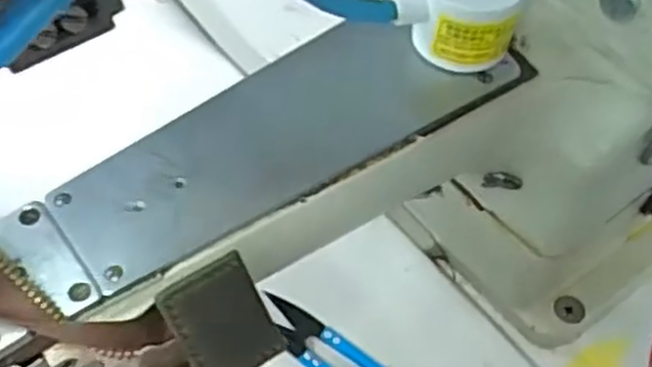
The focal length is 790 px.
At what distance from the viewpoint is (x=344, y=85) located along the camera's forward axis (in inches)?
11.08

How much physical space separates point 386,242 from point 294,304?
0.058 metres

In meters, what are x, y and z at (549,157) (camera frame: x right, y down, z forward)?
(0.089, -0.010, 0.317)

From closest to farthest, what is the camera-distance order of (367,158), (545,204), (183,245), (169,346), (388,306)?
(169,346), (183,245), (367,158), (545,204), (388,306)

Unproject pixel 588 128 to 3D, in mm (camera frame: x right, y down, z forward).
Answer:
(98, -21, 300)

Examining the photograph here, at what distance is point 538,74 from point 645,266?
17.4 cm

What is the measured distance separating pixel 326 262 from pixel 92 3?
21.8cm

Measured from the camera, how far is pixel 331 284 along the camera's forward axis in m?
0.388

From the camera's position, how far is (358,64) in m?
0.289

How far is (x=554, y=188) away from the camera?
324 millimetres

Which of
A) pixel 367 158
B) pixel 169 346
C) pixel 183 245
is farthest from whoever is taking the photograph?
pixel 367 158

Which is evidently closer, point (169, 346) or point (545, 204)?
point (169, 346)

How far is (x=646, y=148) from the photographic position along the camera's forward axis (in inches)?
12.41

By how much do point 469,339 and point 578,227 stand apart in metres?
0.073

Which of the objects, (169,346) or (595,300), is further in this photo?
(595,300)

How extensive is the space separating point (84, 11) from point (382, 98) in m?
0.114

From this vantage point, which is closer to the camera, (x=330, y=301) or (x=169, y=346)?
(x=169, y=346)

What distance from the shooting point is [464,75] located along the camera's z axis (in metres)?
0.290

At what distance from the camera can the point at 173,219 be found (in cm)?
24.8

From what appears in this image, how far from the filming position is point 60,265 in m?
0.235

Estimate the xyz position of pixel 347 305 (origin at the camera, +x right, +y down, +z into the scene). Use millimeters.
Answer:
(10, 59, 383)

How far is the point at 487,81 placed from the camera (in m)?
0.289

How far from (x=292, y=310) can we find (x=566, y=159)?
14.8 centimetres
